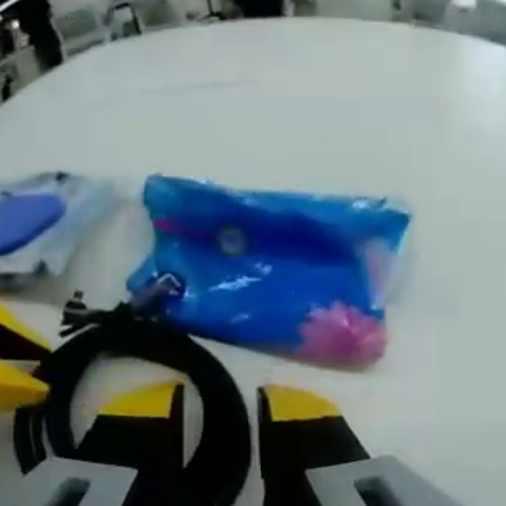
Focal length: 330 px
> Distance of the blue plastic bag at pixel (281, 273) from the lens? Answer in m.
0.154 m
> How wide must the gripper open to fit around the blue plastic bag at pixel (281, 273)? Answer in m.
0.074 m
